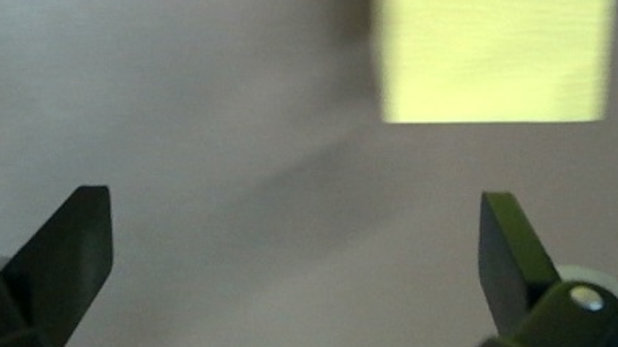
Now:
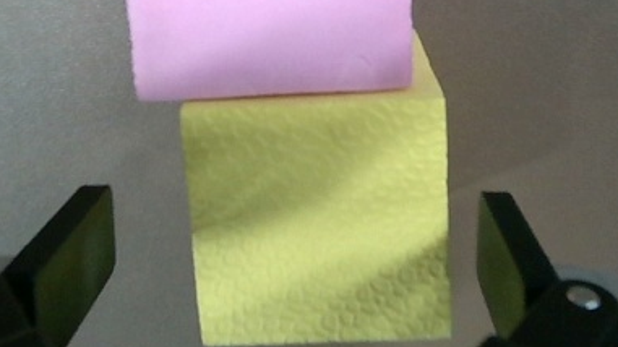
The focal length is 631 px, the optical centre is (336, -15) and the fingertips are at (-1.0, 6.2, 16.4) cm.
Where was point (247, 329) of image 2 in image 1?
[429, 111]
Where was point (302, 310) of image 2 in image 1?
[478, 96]
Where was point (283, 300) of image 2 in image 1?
[462, 88]
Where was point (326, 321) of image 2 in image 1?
[497, 105]
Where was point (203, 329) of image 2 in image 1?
[392, 110]
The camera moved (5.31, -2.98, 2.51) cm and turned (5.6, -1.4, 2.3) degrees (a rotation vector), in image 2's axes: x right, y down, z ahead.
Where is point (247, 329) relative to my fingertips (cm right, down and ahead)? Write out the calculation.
In image 1: (429, 111)
Lens distortion: small
Without the rotation = (429, 111) rotated by (-5.6, 1.4, -2.3) degrees = (454, 173)
Shift in x = 454 - 247 = 207 px
Pixels from centre = 454 - 336 = 118 px
Depth = (focal length * move right - pixels from centre * move ahead) / shift = (631 * 5.31 - 118 * 2.51) / 207 = (3350.61 - 296.18) / 207 = 3054.43 / 207 = 14.8 cm
Right of the camera = (x - centre x) * depth / focal length = (247 - 336) * 14.8 / 631 = -2.1 cm
Down from the camera = (y - centre y) * depth / focal length = (329 - (-15)) * 14.8 / 631 = 8.1 cm
From the fingertips = (right, down, depth) - fingertips = (-2.1, 8.1, 14.8) - (-1.0, 6.2, 16.4) = (-1.1, 1.9, -1.6) cm
If I closed now, would that point be between the fingertips? maybe
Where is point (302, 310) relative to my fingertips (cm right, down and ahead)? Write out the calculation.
In image 1: (478, 96)
Lens distortion: small
Without the rotation = (478, 96) rotated by (-5.6, 1.4, -2.3) degrees = (503, 155)
Shift in x = 503 - 302 = 201 px
Pixels from centre = 503 - 336 = 167 px
Depth = (focal length * move right - pixels from centre * move ahead) / shift = (631 * 5.31 - 167 * 2.51) / 201 = (3350.61 - 419.17) / 201 = 2931.44 / 201 = 14.6 cm
Right of the camera = (x - centre x) * depth / focal length = (302 - 336) * 14.6 / 631 = -0.8 cm
Down from the camera = (y - centre y) * depth / focal length = (310 - (-15)) * 14.6 / 631 = 7.5 cm
From the fingertips = (right, down, depth) - fingertips = (-0.8, 7.5, 14.6) - (-1.0, 6.2, 16.4) = (0.2, 1.3, -1.8) cm
If I closed now, would that point be between the fingertips? maybe
